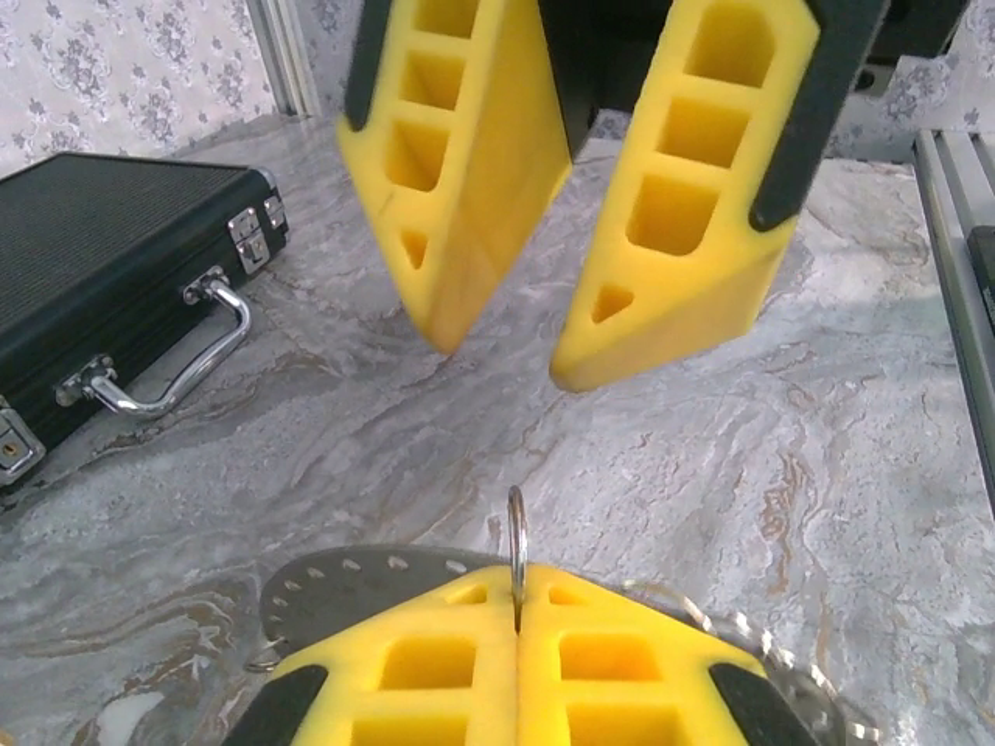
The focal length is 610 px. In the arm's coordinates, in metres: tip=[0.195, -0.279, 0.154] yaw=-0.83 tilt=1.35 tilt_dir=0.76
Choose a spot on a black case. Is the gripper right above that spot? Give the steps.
Black case: at (115, 244)
Where the gripper would land: below the image
Offset right in the image ~ -0.237 m
Offset up in the image ~ 0.271 m
Image right, in the arm's axes = (cos(yaw), sin(yaw)) = (cos(-0.83), sin(-0.83)) = (0.675, -0.738)
Image up, in the arm's axes = (-sin(yaw), cos(yaw)) = (0.738, 0.675)
Move = offset right * image right + offset up * image up = -0.237 * (0.675, -0.738) + 0.271 * (0.738, 0.675) = (0.040, 0.358) m
Goal = tip + move = (0.195, -0.279) + (0.040, 0.358) = (0.235, 0.079) m
Distance to move = sqrt(0.040**2 + 0.358**2) = 0.360 m
Lined up (within 0.02 m)? 0.360 >= 0.02, so no
